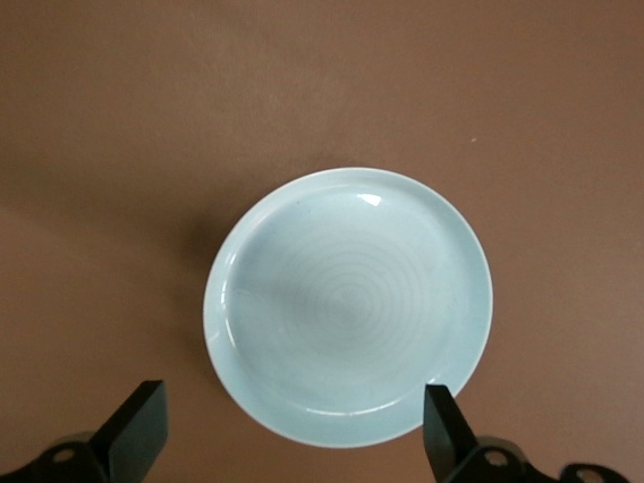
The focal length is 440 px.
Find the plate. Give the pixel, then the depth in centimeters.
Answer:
(349, 302), 28.9 centimeters

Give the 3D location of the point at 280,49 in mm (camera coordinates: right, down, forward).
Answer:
(-25, -116, 262)

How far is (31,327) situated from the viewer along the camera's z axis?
275 mm

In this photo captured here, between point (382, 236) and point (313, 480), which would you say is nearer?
point (382, 236)

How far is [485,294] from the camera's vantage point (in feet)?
0.93

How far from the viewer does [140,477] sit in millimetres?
131

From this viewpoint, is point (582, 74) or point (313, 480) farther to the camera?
point (313, 480)

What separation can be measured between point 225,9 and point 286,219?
0.422ft

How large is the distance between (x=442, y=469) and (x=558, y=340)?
0.778 ft

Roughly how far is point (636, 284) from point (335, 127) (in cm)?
24.8

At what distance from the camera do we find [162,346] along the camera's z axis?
11.25 inches

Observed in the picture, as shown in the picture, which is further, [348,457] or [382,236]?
[348,457]

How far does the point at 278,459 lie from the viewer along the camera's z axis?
308mm

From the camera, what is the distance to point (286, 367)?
11.48 inches

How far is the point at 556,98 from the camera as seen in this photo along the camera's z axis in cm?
28.4

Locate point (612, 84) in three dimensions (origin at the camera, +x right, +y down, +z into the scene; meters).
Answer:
(0.195, -0.105, 0.287)

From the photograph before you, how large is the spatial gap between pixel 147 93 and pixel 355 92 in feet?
0.41

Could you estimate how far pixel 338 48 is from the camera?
0.27 m
